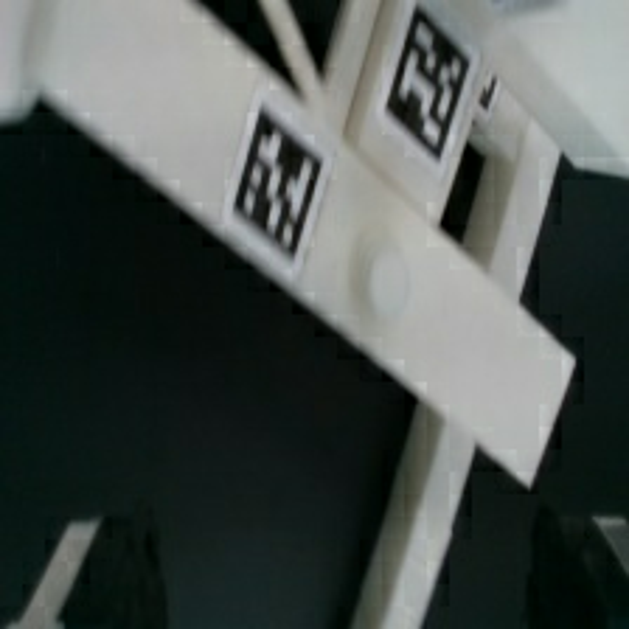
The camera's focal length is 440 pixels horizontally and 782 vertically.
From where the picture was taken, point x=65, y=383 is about 22.2 cm away.
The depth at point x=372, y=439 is 25.7 cm.
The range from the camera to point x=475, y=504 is 27.6 cm.
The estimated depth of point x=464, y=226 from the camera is 24.8 cm.
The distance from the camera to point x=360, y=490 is 26.0 cm.
